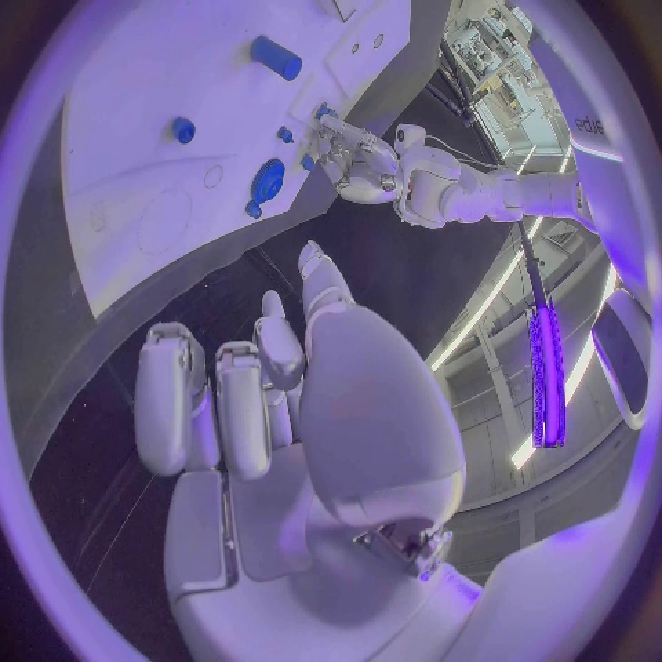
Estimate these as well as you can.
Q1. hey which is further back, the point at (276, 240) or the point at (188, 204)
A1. point at (276, 240)

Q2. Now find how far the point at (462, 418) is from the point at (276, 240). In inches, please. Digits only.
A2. 116.5

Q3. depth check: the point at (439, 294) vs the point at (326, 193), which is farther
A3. point at (439, 294)

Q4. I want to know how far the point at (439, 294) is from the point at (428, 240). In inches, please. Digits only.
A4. 12.0

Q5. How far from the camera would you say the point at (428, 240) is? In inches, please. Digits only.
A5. 40.0

